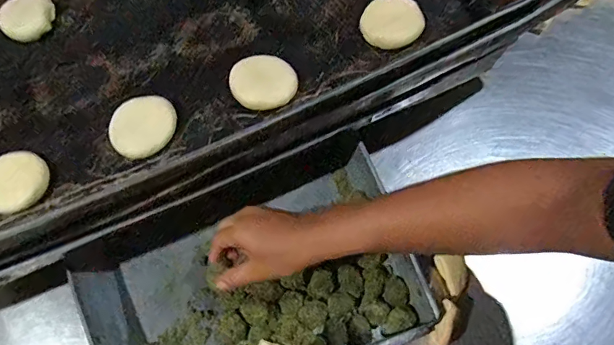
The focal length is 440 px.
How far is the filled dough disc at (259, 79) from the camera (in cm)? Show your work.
Edges: (228, 83), (298, 83)
Real size ≈ 7.8 cm
Size in the image = 298 − 228 = 70 px
Depth = focal length × real size ÷ size in the image = 440 × 7.8 ÷ 70 = 49.0 cm
